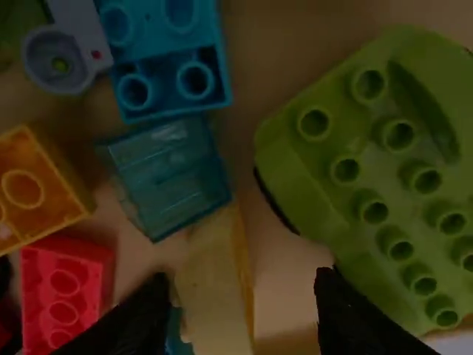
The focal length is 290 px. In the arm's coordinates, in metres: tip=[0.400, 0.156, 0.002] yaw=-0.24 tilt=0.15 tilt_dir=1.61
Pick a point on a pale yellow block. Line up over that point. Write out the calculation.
Pale yellow block: at (213, 292)
Spot straight below the gripper: (244, 285)
Offset right in the image ≈ -0.008 m
Offset up in the image ≈ 0.005 m (measured parallel to the ground, though from here the point appears below the landing spot)
Image right, in the arm's axes = (cos(yaw), sin(yaw)) = (cos(-0.24), sin(-0.24)) = (0.971, -0.238)
Image up, in the arm's axes = (-sin(yaw), cos(yaw)) = (0.238, 0.971)
Move = offset right × image right + offset up × image up = -0.008 × (0.971, -0.238) + 0.005 × (0.238, 0.971) = (-0.007, 0.007) m
Goal = tip + move = (0.400, 0.156) + (-0.007, 0.007) = (0.393, 0.163) m
Distance to move = √((-0.007)² + 0.007²) = 0.010 m
Lined up already (within 0.02 m)? 0.010 < 0.02, so yes
